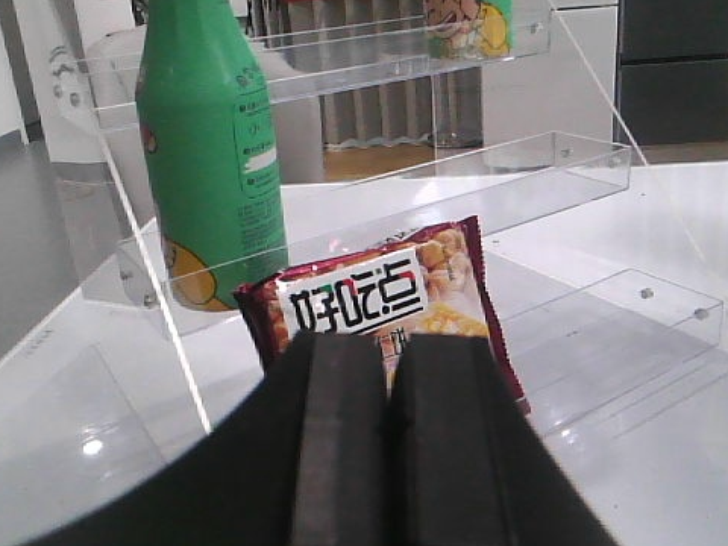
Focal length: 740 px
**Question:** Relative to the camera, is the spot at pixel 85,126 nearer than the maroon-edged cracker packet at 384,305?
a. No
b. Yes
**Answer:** a.

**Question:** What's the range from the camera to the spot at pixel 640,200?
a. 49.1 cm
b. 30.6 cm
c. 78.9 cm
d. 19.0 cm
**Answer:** c.

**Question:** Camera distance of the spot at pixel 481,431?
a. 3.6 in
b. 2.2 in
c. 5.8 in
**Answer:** a.

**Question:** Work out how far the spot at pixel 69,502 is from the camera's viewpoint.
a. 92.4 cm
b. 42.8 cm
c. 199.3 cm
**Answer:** b.

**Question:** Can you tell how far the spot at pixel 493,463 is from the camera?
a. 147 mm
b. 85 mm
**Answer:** b.

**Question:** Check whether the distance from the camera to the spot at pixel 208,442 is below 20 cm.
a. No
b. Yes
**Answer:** b.

